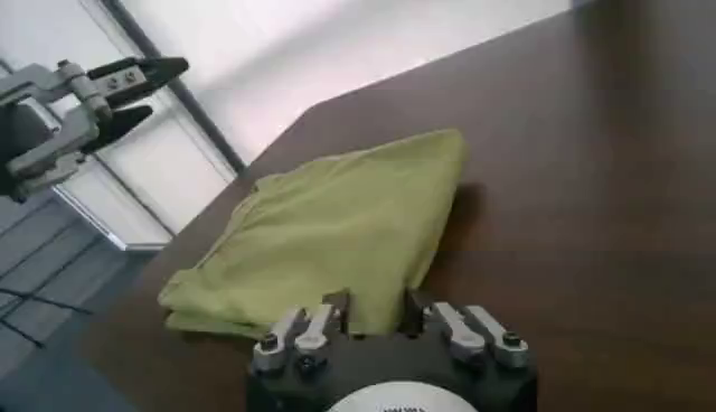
So how far away from us is point 135,72 in this picture?
Answer:
258 mm.
Point 93,114 is less than 340 mm from camera, true? Reply YES or NO.
Answer:
YES.
Estimate, in the real 3D scene, the distance from point 135,72 to point 93,114.
Answer:
44 mm.
